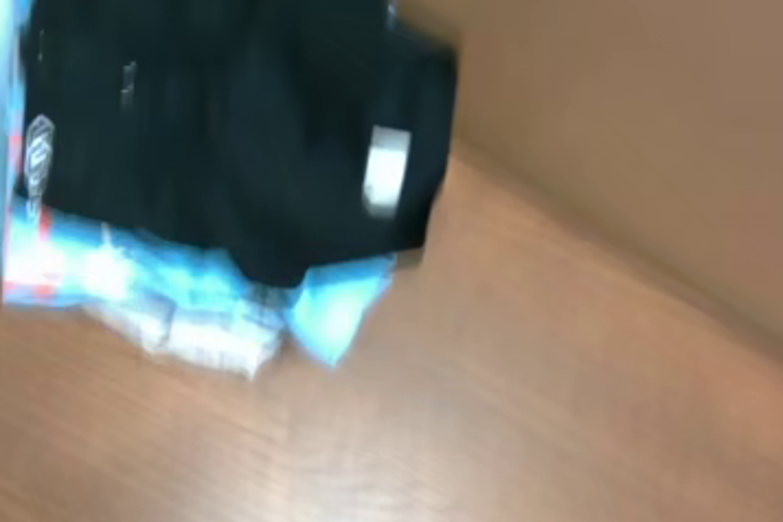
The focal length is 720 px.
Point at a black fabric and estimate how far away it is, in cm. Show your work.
Position in the image: (224, 71)
Edges: (53, 123), (450, 123)
Apparent span = 450 - 53 = 397 px
Real span ≈ 21.2 cm
Distance from the camera = focal length · real span / apparent span = 720 · 21.2 / 397 = 38.4 cm
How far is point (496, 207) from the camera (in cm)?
56.0
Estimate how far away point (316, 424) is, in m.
0.486
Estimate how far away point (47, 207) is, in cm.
37.4
